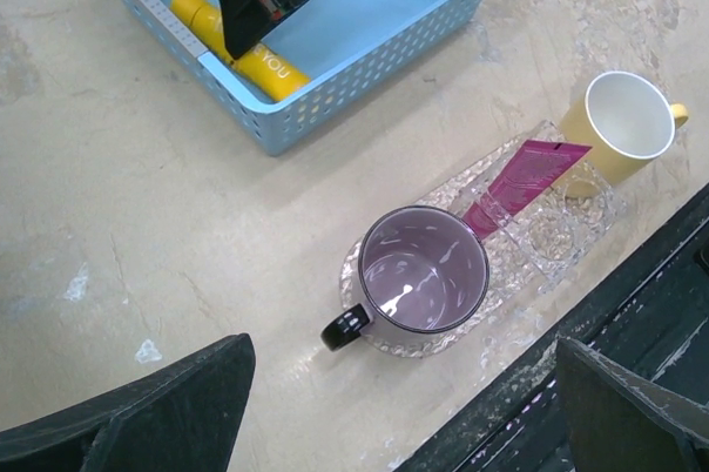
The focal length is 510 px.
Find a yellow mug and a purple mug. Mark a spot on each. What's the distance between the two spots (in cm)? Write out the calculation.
Yellow mug: pixel (623, 120), depth: about 44.8 cm
Purple mug: pixel (419, 289), depth: about 41.6 cm
Gap in the image plane: about 23.4 cm
Depth gap = 44.8 - 41.6 = 3.2 cm
Distance = sqrt(gap in the image plane^2 + depth gap^2) = sqrt(23.4^2 + 3.2^2) = 23.6 cm
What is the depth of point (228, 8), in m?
0.39
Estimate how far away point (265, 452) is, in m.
0.36
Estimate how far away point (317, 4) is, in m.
0.48
